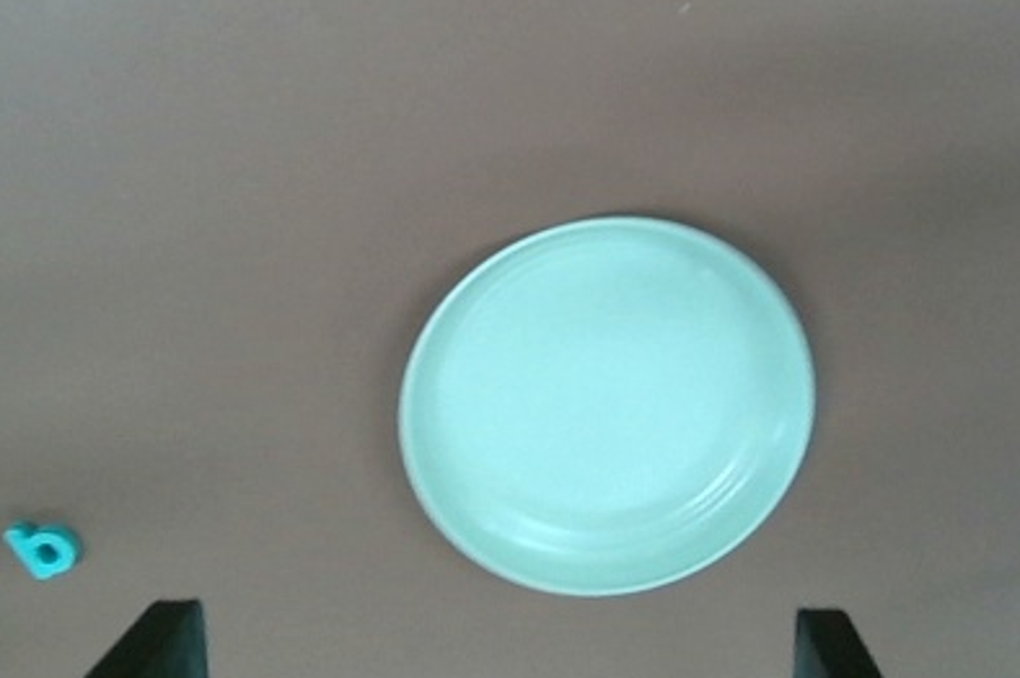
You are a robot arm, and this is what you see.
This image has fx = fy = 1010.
[request] how wide would u say the blue plate at column 607, row 410 is
A rough figure will do. Tell me briefly.
[reply] roughly 199 mm
[request] Depth estimate for the blue plate at column 607, row 410, please. A rough figure will do. Tell me briefly.
[reply] Maybe 501 mm.
